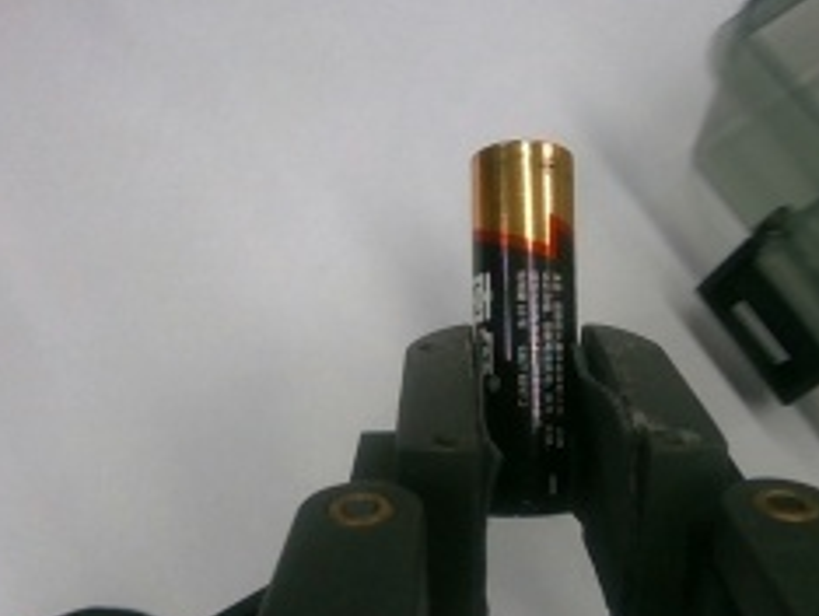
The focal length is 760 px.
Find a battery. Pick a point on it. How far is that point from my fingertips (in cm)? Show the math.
Where the fingertips would meet: at (530, 467), depth ≈ 11.2 cm
Battery: at (519, 169), depth ≈ 10.3 cm
Ahead = object depth - fingertip depth = 10.3 - 11.2 = -0.9 cm
Right of the fingertips ≈ -0.2 cm
Down from the fingertips ≈ -4.1 cm
Straight-line distance = √(ahead² + right² + down²) = √((-0.9)² + (-0.2)² + (-4.1)²) = 4.2 cm
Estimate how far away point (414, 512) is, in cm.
7.4
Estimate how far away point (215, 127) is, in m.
0.16
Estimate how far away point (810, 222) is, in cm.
11.4
